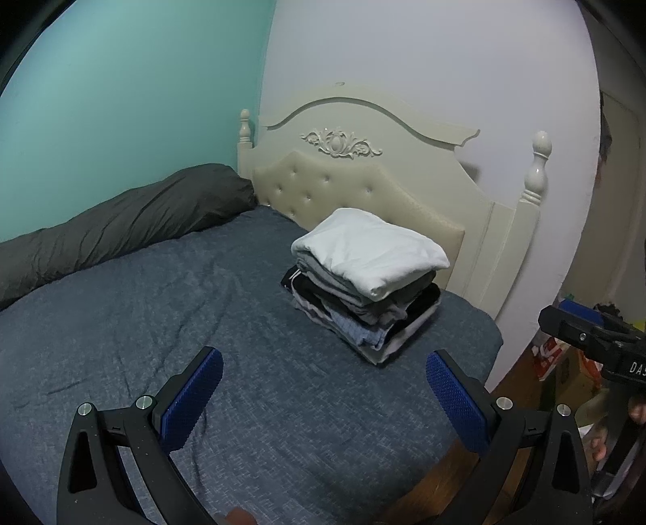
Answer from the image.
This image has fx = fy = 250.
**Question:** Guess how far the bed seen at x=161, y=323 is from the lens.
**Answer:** Approximately 0.574 meters.

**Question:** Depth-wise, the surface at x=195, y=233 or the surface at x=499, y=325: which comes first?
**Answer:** The surface at x=499, y=325.

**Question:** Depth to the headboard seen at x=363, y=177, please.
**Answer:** Maybe 0.831 meters.

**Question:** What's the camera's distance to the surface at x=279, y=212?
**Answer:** That's 1.216 meters.

